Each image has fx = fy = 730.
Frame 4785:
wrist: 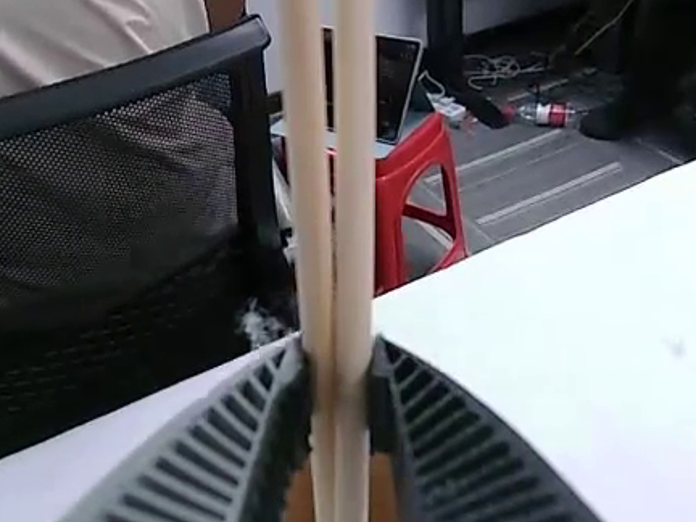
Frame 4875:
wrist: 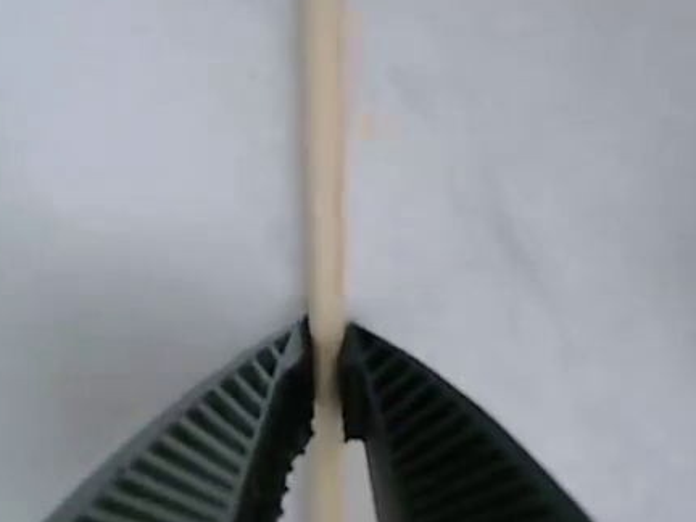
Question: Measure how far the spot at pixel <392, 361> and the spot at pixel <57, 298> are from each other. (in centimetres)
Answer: It comes to 6.3 cm.

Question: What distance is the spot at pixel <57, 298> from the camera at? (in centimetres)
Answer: It's 13.6 cm away.

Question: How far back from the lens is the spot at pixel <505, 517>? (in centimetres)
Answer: It's roughly 9.2 cm from the lens.

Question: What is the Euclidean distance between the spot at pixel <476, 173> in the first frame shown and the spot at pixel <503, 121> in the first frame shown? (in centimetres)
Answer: ~24.0 cm

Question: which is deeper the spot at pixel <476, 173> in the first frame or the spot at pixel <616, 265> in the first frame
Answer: The spot at pixel <476, 173> in the first frame is further away.

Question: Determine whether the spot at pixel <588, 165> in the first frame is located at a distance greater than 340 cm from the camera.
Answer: no

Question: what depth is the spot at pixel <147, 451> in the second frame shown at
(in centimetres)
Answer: It's roughly 9.8 cm from the lens.

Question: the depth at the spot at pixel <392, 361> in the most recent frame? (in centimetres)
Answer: The camera is 11.9 cm from the spot at pixel <392, 361> in the most recent frame.

